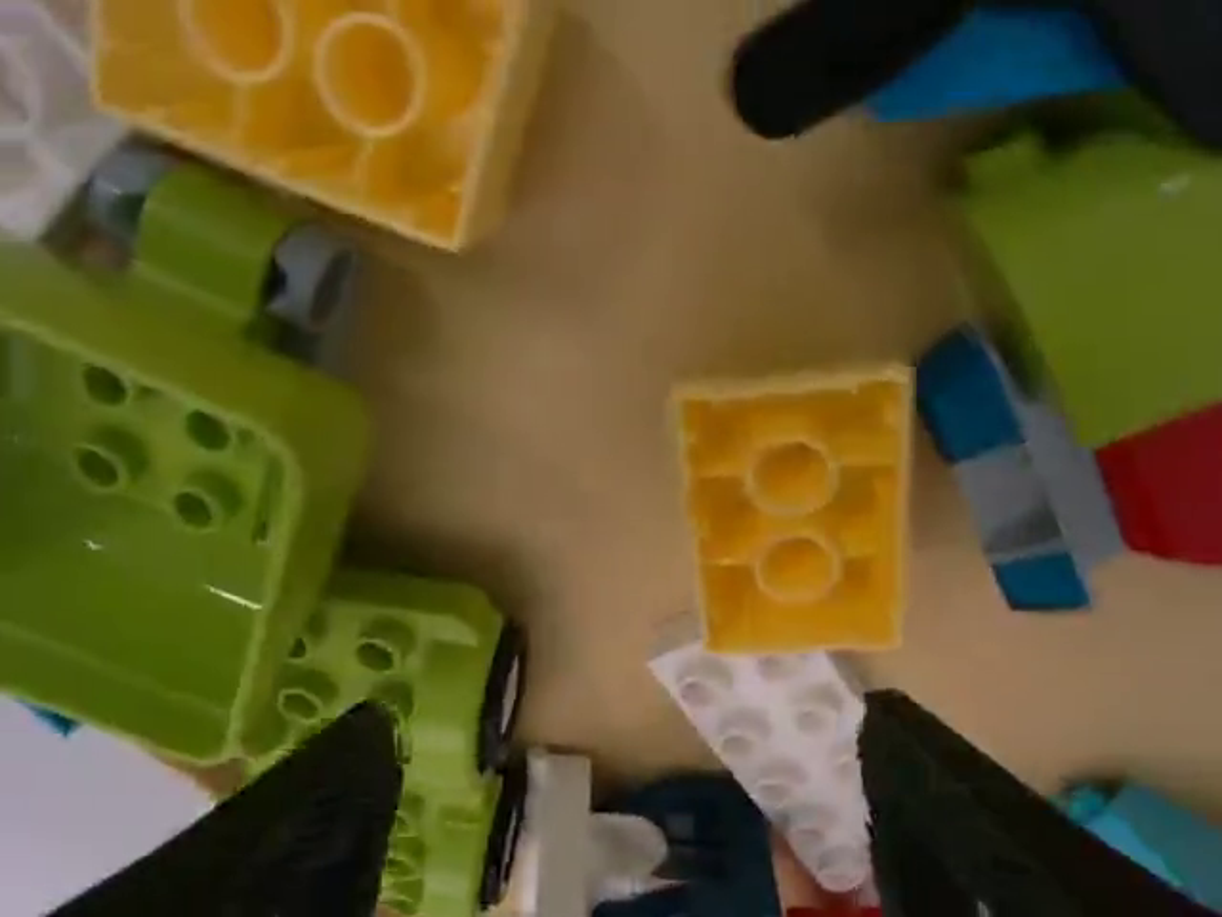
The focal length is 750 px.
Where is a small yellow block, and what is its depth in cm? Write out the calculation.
Pixel: (793, 512)
Edges: (691, 524), (908, 504)
Apparent size = √((908 − 691)² + (524 − 504)²) = 218 px
True size ≈ 3.3 cm
Distance from the camera = focal length × true size / apparent size = 750 × 3.3 / 218 = 11.4 cm
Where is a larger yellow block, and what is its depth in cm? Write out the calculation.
Pixel: (468, 161)
Edges: (132, 126), (524, 126)
Apparent size = 524 − 132 = 392 px
True size ≈ 5.0 cm
Distance from the camera = focal length × true size / apparent size = 750 × 5.0 / 392 = 9.6 cm
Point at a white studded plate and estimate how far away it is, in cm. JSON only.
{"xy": [774, 747], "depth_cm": 15.7}
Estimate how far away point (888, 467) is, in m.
0.113
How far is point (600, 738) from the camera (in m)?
0.176
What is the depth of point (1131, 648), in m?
0.148
